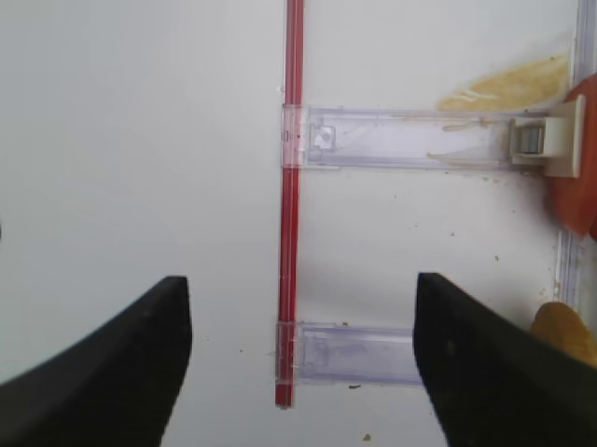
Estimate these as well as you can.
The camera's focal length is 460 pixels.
Point x=480, y=362 has a depth from the camera of 3.2 in.
The range from the camera to point x=366, y=311 is 11.3 in.
Looking through the camera, point x=413, y=43 is about 10.6 in away.
In this image, the depth of point x=7, y=170 is roughly 11.8 in.
